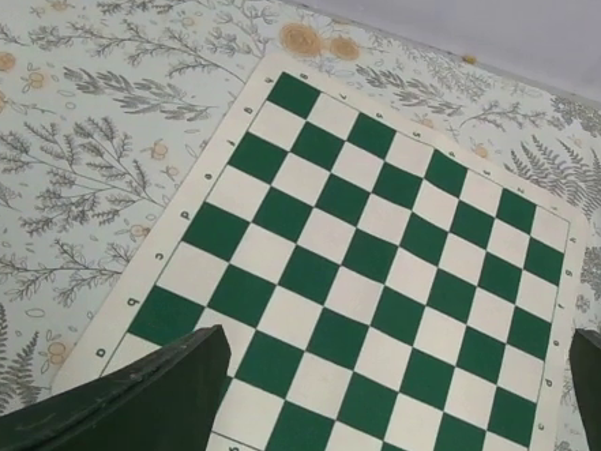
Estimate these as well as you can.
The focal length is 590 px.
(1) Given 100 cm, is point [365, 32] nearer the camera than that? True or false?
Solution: true
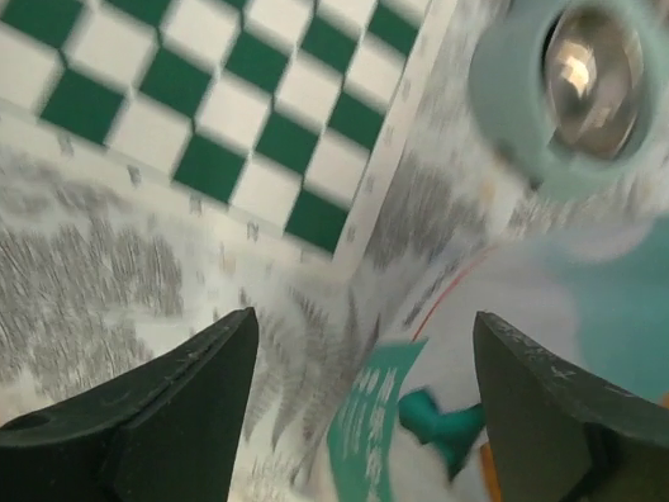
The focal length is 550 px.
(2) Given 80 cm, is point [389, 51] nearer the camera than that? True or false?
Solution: true
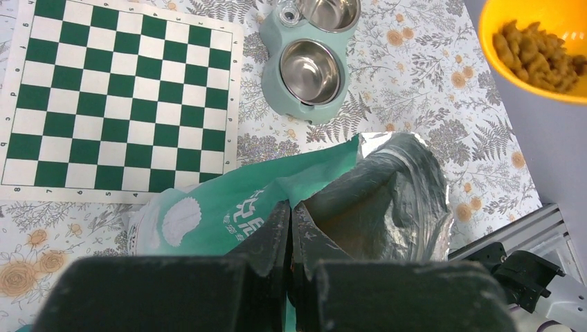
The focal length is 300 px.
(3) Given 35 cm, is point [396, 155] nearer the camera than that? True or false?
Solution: true
